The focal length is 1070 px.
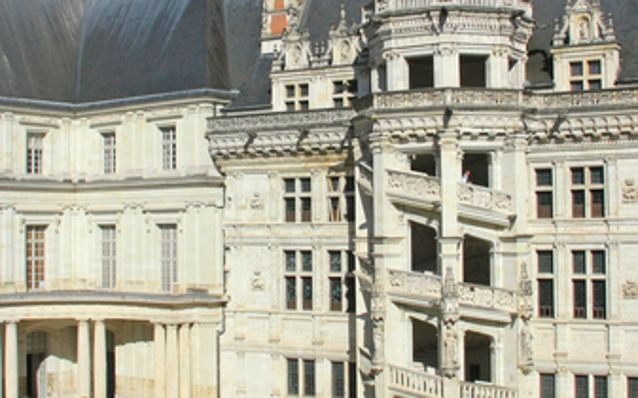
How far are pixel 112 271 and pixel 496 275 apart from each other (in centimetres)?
1598

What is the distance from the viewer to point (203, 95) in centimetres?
3782

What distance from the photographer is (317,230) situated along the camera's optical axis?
35775 millimetres

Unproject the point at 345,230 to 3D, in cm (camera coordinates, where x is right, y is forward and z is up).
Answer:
(87, 3527, -102)

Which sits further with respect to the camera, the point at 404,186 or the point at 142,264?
the point at 142,264

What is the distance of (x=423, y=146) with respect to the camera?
3074cm

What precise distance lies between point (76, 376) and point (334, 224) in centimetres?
1254

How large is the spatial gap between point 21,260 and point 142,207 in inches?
192

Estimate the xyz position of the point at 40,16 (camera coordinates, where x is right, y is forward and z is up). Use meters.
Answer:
(-11.23, 42.72, 7.37)

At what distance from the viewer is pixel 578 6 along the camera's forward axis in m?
32.4

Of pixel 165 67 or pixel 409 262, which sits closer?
pixel 409 262

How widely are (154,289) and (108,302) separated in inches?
66.1

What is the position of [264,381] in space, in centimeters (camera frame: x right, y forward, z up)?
(-189, 3682, -626)

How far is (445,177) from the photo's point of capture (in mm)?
29908

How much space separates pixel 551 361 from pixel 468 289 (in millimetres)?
3869

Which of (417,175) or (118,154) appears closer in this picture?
(417,175)

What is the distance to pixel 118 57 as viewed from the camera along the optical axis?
41.7 metres

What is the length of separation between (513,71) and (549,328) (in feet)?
25.2

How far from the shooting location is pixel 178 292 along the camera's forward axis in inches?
1494

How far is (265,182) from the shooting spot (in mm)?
36902

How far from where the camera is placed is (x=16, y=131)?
39.3 metres
